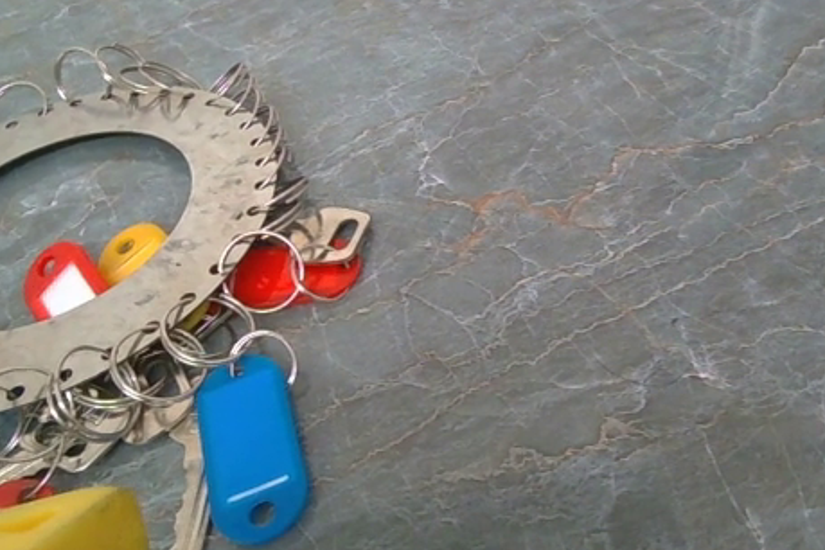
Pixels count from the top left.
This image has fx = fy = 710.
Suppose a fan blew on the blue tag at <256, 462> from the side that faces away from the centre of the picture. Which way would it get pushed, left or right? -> right
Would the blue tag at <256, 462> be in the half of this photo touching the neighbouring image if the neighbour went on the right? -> no
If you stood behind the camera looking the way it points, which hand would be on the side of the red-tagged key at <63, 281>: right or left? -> left
